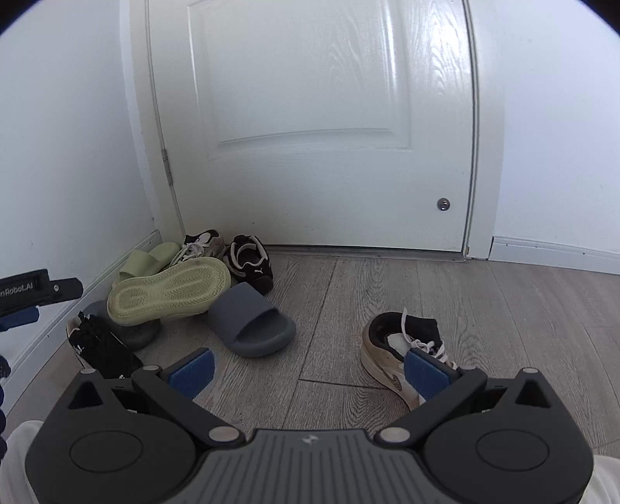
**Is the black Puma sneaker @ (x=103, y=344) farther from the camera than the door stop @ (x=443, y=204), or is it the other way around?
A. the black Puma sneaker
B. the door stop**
B

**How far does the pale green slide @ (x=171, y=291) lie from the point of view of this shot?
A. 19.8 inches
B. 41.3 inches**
A

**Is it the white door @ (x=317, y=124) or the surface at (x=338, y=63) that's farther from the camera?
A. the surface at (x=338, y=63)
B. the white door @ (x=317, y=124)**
B

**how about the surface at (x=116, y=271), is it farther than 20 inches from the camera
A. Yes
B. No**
A

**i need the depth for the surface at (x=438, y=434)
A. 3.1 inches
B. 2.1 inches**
B

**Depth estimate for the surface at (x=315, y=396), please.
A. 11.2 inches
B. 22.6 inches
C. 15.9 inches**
C

